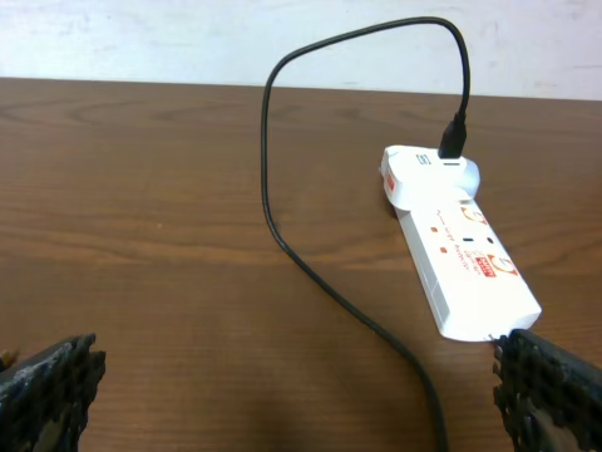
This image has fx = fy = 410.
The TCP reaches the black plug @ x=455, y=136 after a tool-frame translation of 12.4 cm right, 0.5 cm up and 23.4 cm forward.
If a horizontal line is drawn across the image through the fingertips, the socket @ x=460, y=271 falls above it.
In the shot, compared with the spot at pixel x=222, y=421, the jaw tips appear higher.
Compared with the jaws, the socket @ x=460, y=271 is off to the right.
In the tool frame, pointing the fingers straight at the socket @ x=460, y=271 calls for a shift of 10.8 cm right and 6.3 cm down.
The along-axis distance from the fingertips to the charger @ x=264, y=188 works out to 26.5 cm.
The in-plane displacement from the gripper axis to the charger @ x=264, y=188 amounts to 2.3 cm left and 4.9 cm down.
